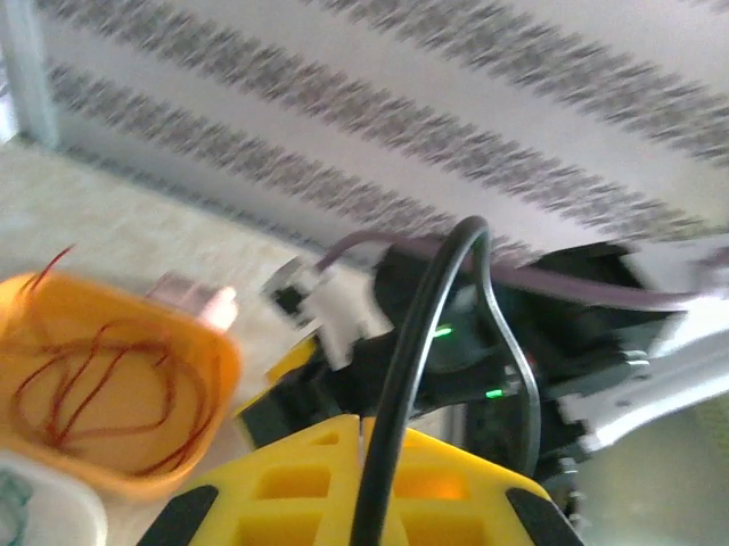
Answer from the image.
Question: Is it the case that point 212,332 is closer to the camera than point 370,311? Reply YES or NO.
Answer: YES

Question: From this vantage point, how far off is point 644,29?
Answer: Point 644,29 sits about 47.0 cm away.

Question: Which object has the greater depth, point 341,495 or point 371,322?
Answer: point 371,322

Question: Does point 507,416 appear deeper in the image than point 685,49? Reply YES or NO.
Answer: NO

